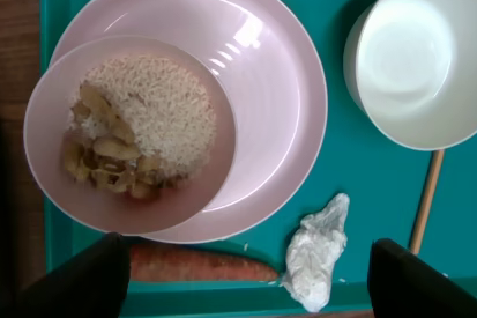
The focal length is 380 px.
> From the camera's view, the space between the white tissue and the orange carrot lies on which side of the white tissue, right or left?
left
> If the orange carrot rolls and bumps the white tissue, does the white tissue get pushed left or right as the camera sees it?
right
